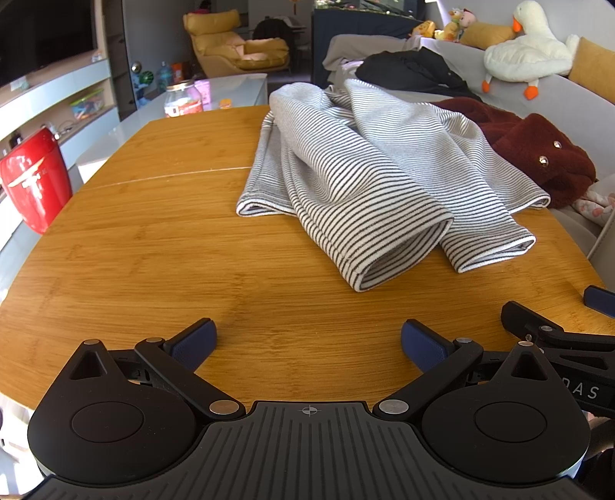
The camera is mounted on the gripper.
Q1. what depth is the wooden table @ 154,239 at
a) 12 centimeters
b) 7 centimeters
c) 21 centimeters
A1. c) 21 centimeters

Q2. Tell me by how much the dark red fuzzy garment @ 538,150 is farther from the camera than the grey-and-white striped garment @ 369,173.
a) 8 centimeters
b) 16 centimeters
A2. b) 16 centimeters

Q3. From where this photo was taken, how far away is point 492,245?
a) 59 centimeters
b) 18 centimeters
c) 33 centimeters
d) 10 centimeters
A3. b) 18 centimeters

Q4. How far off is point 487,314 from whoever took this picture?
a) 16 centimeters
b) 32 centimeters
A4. a) 16 centimeters

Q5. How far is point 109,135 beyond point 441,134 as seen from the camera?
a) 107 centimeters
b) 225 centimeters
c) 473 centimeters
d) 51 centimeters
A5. d) 51 centimeters

